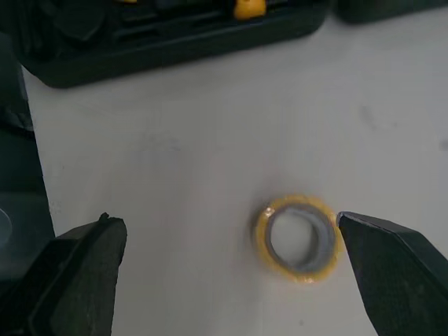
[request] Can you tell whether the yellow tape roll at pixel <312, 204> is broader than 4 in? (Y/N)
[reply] N
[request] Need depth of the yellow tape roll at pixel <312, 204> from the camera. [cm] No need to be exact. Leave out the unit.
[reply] 17
